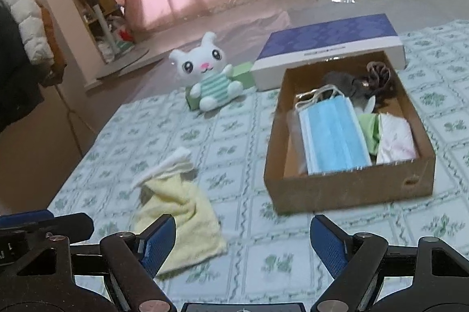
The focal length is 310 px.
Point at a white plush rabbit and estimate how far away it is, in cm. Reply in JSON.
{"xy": [204, 69], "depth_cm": 68.8}
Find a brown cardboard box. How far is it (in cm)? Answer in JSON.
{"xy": [294, 192], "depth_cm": 37.3}
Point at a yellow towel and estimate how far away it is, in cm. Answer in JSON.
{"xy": [199, 239], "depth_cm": 39.0}
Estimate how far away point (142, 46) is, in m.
2.023
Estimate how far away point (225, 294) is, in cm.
33.0
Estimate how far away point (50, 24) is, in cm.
110.0
